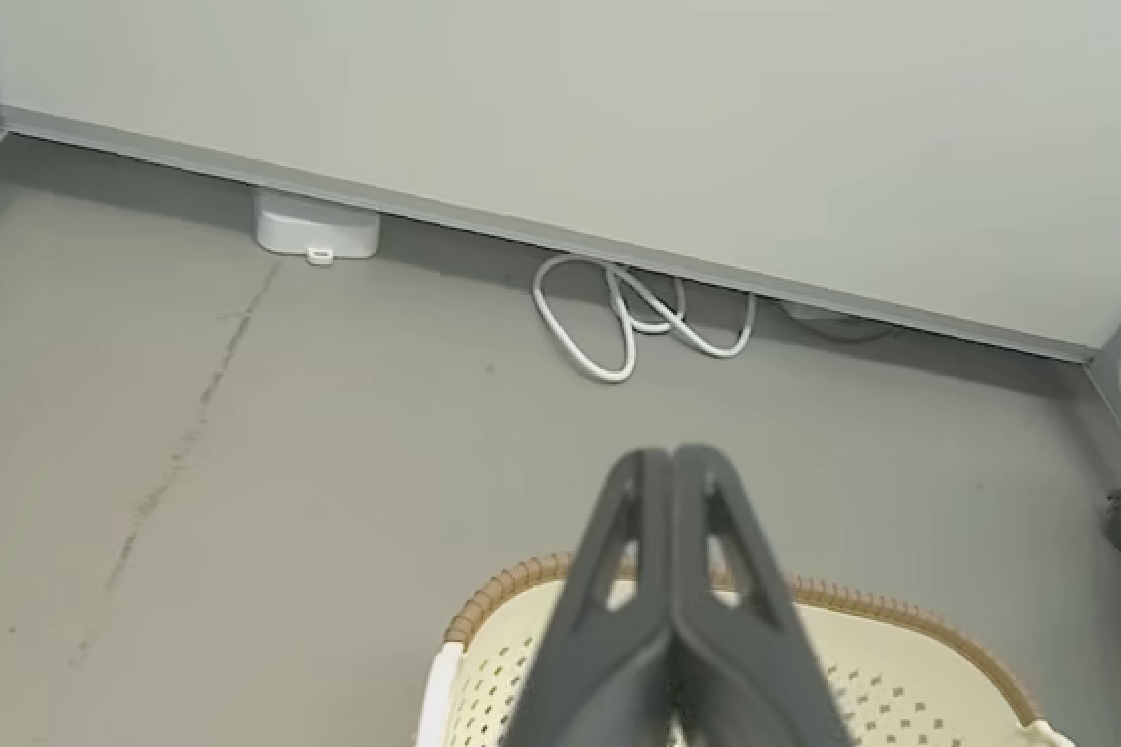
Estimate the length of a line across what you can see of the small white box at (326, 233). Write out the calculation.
Physical span ≈ 9.0 cm
Edges: (257, 219), (375, 244)
Span in the image = √((375 - 257)² + (244 - 219)²) = 121 px
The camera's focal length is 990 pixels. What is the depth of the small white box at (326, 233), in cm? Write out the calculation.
Distance from the camera = focal length × physical span / span in the image = 990 × 9.0 / 121 = 73.6 cm
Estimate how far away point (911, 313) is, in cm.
86.8
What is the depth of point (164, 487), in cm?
59.2
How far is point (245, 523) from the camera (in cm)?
59.4
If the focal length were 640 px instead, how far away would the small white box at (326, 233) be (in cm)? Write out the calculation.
Distance from the camera = focal length × physical span / span in the image = 640 × 9.0 / 121 = 47.6 cm
